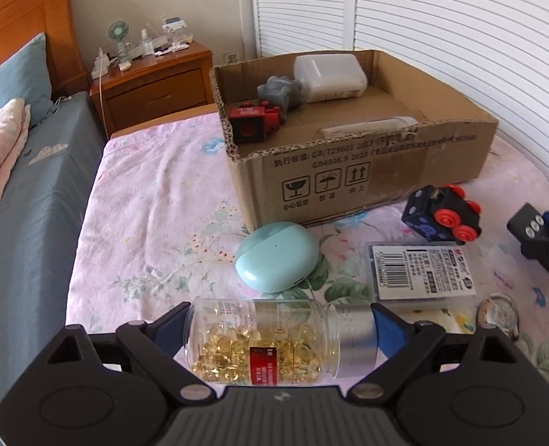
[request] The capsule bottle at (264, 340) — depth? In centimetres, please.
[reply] The camera is separated from the capsule bottle at (264, 340) by 10.9cm.
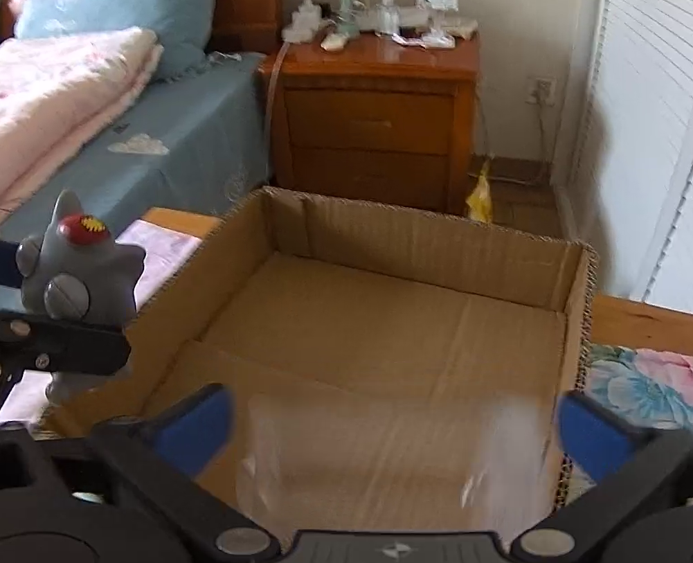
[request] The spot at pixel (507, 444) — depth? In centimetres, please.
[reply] The camera is separated from the spot at pixel (507, 444) by 27.7cm.
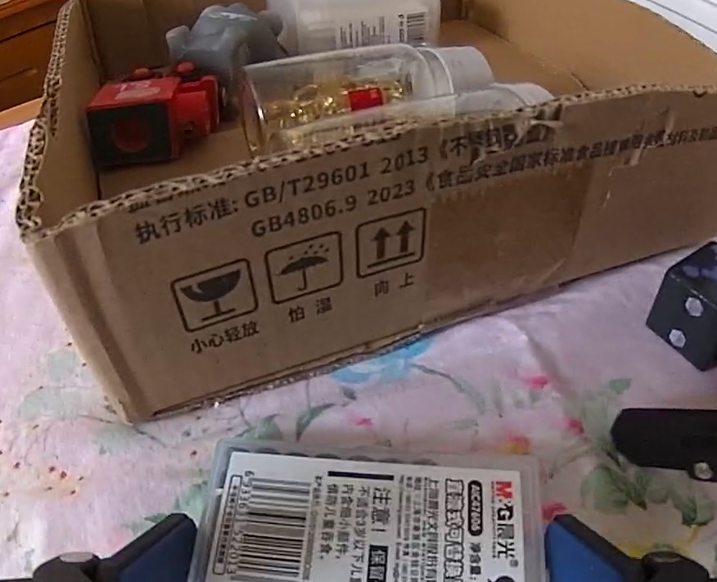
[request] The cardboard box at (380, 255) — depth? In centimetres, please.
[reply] The camera is separated from the cardboard box at (380, 255) by 16.7cm.
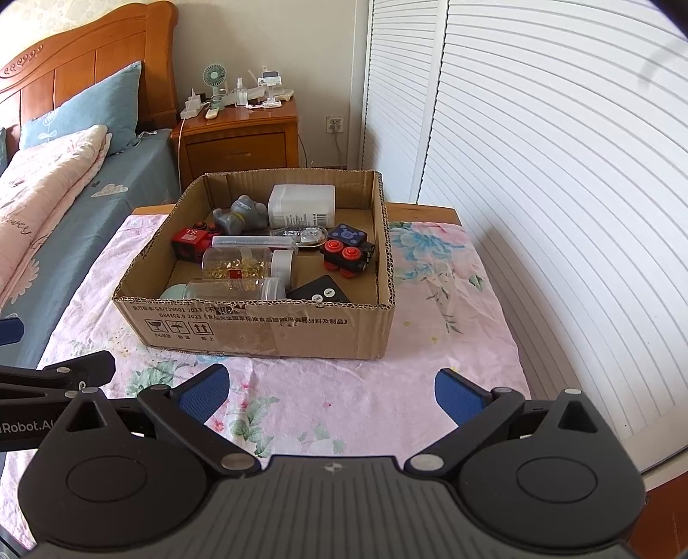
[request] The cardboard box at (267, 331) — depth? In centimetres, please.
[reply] The camera is separated from the cardboard box at (267, 331) by 26.6cm.
